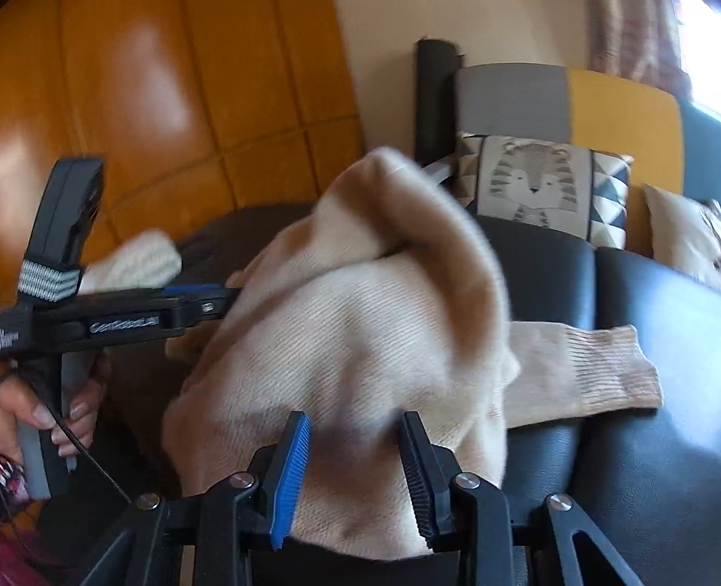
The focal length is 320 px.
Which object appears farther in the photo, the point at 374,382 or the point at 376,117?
the point at 376,117

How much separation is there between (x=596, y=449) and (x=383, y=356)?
0.17 meters

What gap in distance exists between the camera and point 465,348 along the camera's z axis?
0.438 ft

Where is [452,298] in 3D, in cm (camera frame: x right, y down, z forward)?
(4.2, 0.2, 14.2)

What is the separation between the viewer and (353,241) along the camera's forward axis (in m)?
0.16

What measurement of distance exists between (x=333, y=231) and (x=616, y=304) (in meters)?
0.30

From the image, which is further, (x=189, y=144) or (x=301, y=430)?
(x=189, y=144)

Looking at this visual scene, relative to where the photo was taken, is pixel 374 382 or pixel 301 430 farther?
pixel 374 382

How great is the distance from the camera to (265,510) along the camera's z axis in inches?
2.43

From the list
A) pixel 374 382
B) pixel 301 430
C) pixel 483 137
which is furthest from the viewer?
pixel 483 137

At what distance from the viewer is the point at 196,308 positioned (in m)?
0.15

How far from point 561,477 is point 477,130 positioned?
0.99 m

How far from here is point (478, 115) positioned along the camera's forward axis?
0.85 metres

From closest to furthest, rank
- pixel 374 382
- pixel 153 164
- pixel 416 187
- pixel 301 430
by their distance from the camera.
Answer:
1. pixel 301 430
2. pixel 374 382
3. pixel 416 187
4. pixel 153 164

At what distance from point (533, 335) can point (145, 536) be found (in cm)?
27.0

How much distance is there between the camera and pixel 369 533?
102 millimetres

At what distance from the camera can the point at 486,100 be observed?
2.676ft

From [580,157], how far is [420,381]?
0.86 metres

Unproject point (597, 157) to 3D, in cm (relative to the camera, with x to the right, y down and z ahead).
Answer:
(61.9, -38.1, 61.3)

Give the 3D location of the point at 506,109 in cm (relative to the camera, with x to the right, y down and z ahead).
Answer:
(44.1, -57.8, 78.8)

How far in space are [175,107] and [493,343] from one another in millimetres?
949

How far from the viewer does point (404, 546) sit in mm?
99

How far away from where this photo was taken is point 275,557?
0.14 metres
